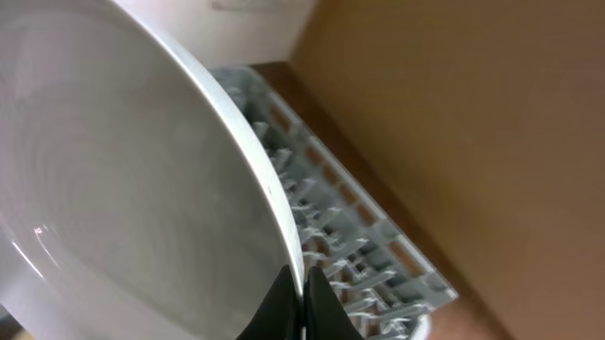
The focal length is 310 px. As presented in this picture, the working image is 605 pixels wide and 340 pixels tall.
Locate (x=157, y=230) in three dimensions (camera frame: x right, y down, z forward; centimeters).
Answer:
(-5.0, 2.2, 10.7)

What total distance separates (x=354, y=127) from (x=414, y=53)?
18.6 centimetres

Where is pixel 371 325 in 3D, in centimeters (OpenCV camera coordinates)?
(9.8, 21.1, 41.3)

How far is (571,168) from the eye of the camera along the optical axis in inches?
16.51

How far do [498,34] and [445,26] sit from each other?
0.258 ft

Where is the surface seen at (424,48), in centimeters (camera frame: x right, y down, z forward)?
(21.2, -20.5, 51.7)

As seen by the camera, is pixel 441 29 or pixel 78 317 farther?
pixel 441 29

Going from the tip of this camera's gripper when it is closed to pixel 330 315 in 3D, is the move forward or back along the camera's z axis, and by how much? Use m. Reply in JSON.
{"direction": "back", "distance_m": 0.032}

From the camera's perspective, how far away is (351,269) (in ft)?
1.498

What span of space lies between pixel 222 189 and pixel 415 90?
0.533 meters

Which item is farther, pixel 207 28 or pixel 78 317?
pixel 207 28

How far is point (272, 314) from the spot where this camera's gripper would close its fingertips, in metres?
0.032

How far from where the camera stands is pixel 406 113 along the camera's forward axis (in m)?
0.570

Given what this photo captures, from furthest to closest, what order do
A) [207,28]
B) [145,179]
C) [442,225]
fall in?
[442,225] → [207,28] → [145,179]

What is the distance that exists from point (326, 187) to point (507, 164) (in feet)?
0.932

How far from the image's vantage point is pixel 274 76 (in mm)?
694

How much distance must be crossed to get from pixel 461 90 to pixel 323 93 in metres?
0.291

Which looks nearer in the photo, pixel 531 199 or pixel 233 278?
pixel 233 278

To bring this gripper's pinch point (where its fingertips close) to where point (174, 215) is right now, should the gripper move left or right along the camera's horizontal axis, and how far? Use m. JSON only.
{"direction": "left", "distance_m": 0.042}

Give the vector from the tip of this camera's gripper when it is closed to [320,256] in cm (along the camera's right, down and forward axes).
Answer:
(3.1, 9.2, 35.4)

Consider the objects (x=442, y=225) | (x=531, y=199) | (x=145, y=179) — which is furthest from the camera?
(x=442, y=225)

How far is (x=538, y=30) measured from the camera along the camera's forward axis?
16.03 inches

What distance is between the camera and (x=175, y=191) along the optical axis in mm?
97

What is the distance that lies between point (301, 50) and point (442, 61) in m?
0.322

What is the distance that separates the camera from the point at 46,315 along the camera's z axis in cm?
11.8

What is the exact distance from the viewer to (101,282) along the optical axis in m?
0.119

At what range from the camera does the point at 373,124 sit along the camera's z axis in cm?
62.3
